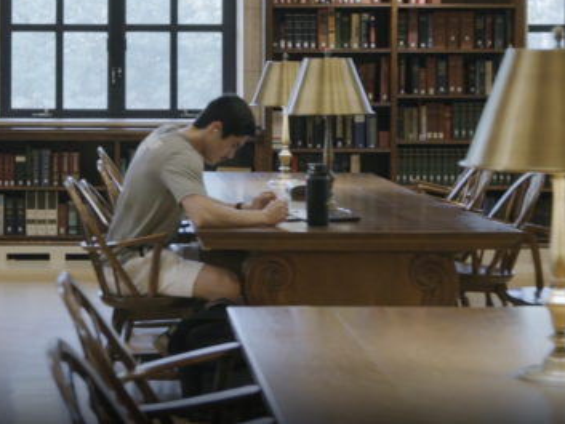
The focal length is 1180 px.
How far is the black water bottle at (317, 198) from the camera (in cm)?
430.5
